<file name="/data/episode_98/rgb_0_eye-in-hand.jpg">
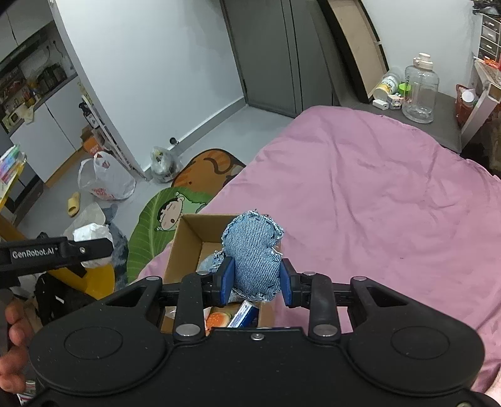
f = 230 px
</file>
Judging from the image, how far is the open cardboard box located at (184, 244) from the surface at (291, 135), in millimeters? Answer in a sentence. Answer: I get 379 mm.
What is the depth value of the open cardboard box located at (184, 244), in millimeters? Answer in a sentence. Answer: It's 379 mm away.
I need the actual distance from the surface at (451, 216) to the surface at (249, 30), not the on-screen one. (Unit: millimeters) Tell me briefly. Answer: About 1394 mm apart.
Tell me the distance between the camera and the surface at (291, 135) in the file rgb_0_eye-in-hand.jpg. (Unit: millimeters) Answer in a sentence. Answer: It's about 578 mm away.
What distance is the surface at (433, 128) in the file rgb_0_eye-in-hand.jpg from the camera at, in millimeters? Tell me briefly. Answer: 553 mm.
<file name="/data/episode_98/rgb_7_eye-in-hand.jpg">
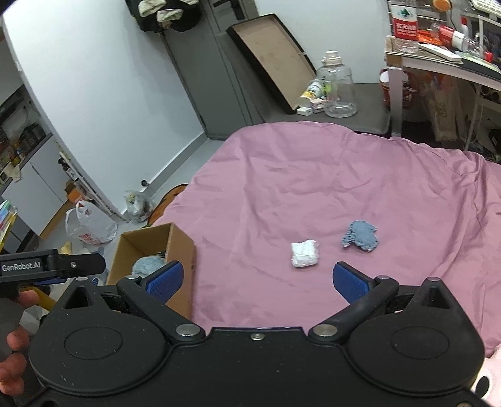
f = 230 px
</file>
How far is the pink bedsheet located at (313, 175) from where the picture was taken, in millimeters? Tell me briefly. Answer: Estimated at 518 mm.
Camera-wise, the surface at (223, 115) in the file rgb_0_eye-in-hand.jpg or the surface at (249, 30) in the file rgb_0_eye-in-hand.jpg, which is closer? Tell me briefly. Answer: Looks like the surface at (249, 30) in the file rgb_0_eye-in-hand.jpg.
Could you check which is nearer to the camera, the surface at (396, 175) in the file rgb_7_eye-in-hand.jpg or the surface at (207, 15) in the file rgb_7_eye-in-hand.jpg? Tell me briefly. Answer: The surface at (396, 175) in the file rgb_7_eye-in-hand.jpg.
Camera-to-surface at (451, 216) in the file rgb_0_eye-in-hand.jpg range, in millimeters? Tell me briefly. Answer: 352 mm, roughly.
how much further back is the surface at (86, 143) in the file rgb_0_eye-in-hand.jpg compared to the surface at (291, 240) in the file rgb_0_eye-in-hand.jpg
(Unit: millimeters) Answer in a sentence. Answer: Depth difference is 974 mm.
